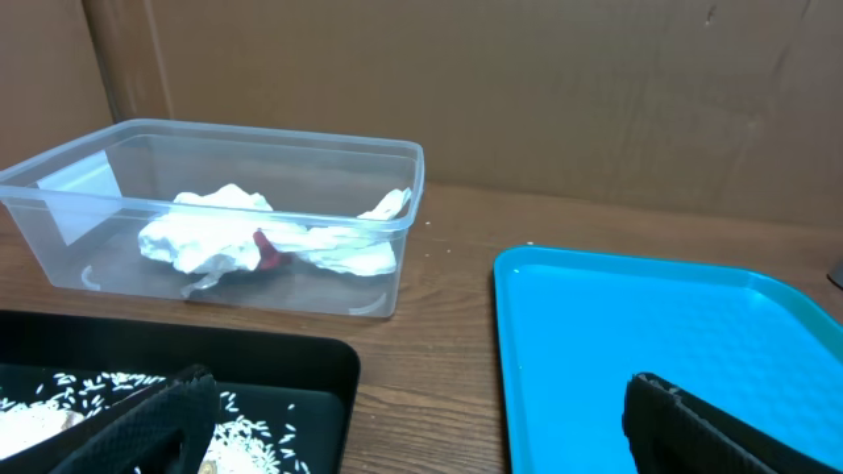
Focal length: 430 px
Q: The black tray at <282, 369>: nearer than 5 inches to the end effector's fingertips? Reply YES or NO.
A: NO
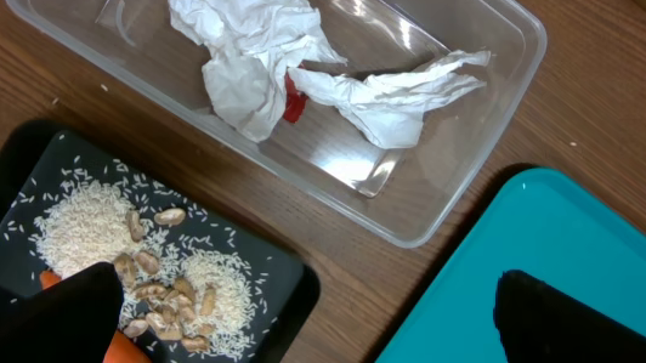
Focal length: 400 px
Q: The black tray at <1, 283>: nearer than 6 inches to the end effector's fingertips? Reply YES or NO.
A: NO
